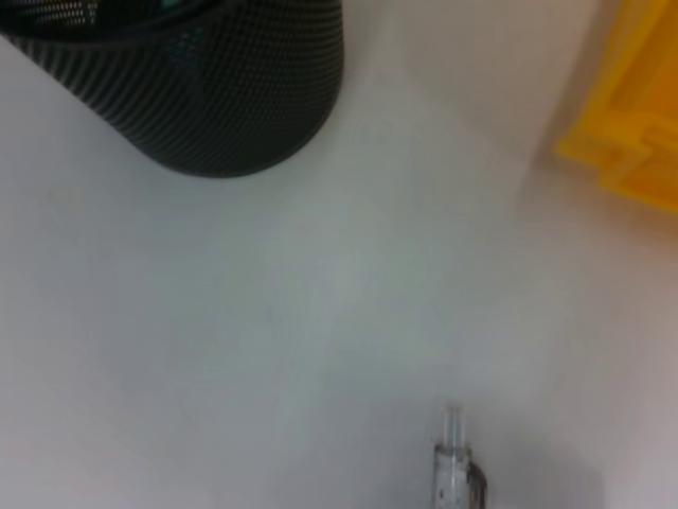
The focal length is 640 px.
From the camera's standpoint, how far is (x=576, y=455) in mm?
191

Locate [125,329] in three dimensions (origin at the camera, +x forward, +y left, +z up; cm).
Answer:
(19.7, 6.7, -2.2)

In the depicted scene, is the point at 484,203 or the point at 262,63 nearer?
the point at 262,63

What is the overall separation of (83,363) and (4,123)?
81 mm

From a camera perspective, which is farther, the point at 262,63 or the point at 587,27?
the point at 587,27

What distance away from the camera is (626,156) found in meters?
0.14

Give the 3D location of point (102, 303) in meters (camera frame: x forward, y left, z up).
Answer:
(0.199, 0.075, -0.015)

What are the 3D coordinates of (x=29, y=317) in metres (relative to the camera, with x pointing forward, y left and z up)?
(0.198, 0.097, -0.019)

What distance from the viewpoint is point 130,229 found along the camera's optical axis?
20.1 centimetres

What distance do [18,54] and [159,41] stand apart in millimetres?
127

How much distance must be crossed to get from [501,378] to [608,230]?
0.184 feet

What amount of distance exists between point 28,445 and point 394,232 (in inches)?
5.02

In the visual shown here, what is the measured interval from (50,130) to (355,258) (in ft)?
0.34

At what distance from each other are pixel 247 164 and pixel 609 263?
11.4 cm

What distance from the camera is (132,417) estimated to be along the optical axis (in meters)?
0.19

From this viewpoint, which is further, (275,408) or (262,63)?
(275,408)

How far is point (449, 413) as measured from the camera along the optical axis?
0.632 feet

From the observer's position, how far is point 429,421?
192 millimetres

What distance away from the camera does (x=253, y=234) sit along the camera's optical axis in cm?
20.0

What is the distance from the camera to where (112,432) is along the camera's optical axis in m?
0.19

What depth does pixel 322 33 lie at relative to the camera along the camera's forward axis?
0.511ft
